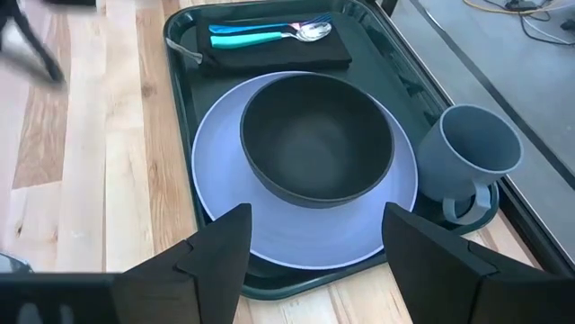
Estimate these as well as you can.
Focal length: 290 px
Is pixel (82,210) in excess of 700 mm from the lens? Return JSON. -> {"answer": false}
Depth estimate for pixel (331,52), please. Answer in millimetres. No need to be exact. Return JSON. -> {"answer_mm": 460}
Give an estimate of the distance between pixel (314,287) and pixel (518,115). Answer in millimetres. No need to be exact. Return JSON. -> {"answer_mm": 2226}
